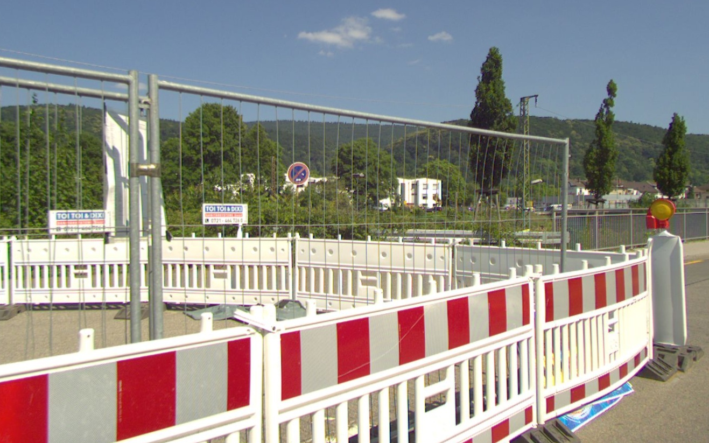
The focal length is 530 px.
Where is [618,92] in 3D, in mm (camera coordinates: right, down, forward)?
(10106, -4816, 21268)

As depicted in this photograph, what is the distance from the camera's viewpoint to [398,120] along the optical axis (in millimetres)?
3113

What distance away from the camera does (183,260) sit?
7651 millimetres

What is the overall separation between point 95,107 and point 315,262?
524 cm

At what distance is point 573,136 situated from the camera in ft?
14.3

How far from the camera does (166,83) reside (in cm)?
223

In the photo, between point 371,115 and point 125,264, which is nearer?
point 371,115

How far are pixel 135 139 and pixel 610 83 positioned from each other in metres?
22.3

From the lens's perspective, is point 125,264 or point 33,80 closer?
point 33,80

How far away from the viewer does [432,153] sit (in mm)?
3278

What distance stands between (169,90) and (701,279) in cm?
1208

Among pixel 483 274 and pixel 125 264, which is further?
pixel 125 264

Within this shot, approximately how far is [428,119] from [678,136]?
26915 millimetres

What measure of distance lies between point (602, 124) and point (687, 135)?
290 inches

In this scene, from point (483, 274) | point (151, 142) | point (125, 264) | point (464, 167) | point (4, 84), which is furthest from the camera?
point (125, 264)

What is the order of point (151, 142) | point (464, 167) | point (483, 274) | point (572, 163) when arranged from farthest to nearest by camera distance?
point (483, 274) > point (572, 163) > point (464, 167) > point (151, 142)

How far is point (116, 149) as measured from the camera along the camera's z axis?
2.23 metres

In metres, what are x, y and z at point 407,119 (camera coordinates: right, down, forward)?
(0.31, -0.59, 3.20)

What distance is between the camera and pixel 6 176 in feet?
42.7

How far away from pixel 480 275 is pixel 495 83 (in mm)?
11425

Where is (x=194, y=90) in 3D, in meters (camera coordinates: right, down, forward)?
(-0.73, -0.57, 2.34)

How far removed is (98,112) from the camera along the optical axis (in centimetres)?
235

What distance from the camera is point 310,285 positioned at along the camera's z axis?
994cm
